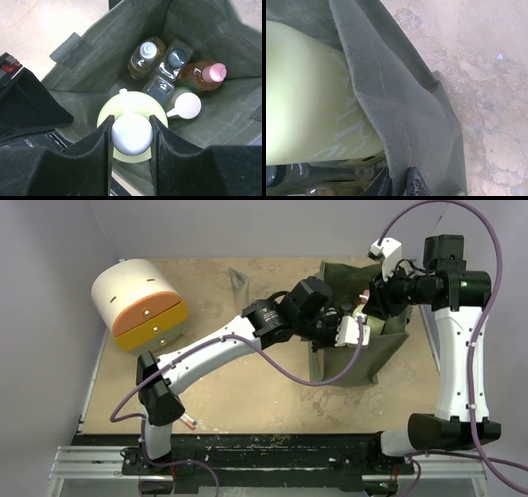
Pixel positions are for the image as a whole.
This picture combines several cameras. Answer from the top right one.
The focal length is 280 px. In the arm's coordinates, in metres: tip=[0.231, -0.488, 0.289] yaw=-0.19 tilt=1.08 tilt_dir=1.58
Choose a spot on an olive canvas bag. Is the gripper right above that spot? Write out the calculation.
Olive canvas bag: at (398, 88)
Spot straight below the gripper: (400, 173)
Gap right in the image ~ -0.012 m
Gap up in the image ~ 0.056 m
Image right, in the arm's axes = (cos(yaw), sin(yaw)) = (cos(-0.19), sin(-0.19)) = (0.982, -0.189)
Image up, in the arm's axes = (-sin(yaw), cos(yaw)) = (0.189, 0.982)
Move = gap right * image right + gap up * image up = -0.012 * (0.982, -0.189) + 0.056 * (0.189, 0.982) = (-0.001, 0.057) m
Goal = tip + move = (0.231, -0.488) + (-0.001, 0.057) = (0.230, -0.431) m
Distance to move = sqrt((-0.001)**2 + 0.057**2) = 0.057 m
Lined up (within 0.02 m)? 0.057 >= 0.02, so no
